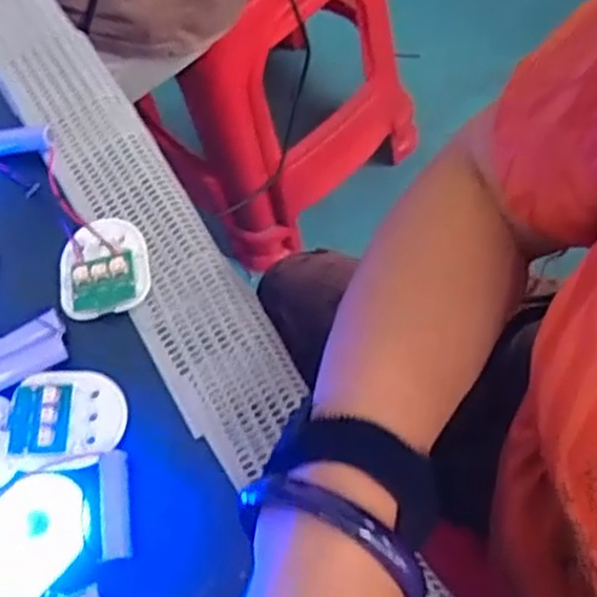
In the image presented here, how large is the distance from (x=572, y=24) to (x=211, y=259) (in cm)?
21.4

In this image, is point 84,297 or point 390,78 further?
point 390,78

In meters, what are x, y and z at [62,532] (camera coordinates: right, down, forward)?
(-0.110, 0.109, 0.367)

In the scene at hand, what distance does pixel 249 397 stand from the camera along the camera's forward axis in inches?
15.29

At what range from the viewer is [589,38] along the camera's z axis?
0.964 ft

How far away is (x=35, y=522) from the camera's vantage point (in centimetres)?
37.1

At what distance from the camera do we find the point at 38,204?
18.12 inches

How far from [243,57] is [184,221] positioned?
1.790 ft

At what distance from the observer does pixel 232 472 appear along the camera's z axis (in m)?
0.376

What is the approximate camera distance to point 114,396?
0.396 metres

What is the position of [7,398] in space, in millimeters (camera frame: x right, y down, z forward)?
(-150, 51, 402)

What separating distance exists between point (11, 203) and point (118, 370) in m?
0.133

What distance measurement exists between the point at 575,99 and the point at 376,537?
0.175 metres

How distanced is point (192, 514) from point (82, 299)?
130 mm

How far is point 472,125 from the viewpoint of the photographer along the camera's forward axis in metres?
0.365

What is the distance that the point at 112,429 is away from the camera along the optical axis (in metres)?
0.387

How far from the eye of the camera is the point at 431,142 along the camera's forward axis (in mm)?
1431

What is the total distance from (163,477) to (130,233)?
0.138 m

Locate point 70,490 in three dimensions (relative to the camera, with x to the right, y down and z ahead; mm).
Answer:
(-109, 92, 376)
